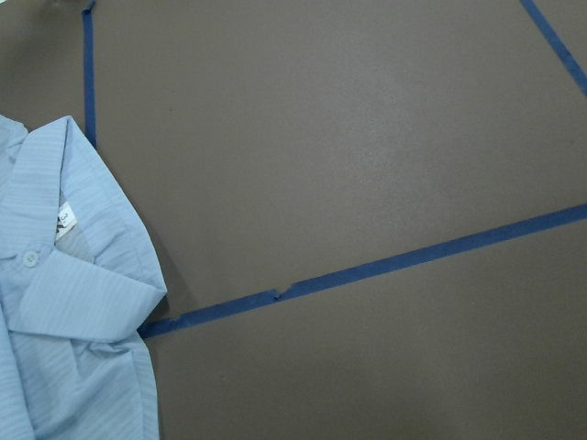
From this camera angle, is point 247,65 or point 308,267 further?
point 247,65

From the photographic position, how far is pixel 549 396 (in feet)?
0.796

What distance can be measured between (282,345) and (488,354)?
4.97 inches

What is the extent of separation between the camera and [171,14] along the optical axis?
425 mm

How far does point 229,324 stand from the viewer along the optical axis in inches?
11.08

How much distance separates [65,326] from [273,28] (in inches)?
12.09

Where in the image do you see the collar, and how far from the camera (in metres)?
(64,302), 0.302 metres

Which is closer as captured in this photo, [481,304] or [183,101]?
[481,304]

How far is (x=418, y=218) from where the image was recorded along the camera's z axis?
299 mm

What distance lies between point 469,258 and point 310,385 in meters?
0.132

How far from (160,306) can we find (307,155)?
0.157m

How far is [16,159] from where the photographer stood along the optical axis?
14.78 inches

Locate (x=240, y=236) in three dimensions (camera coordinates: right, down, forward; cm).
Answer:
(-3.9, 1.3, 31.0)

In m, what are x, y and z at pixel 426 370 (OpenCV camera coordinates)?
(0.080, 0.092, 0.255)

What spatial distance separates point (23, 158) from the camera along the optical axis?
0.371 meters

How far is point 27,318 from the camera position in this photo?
0.302m

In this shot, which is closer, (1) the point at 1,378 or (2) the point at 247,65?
(1) the point at 1,378

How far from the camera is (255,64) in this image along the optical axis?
382 mm
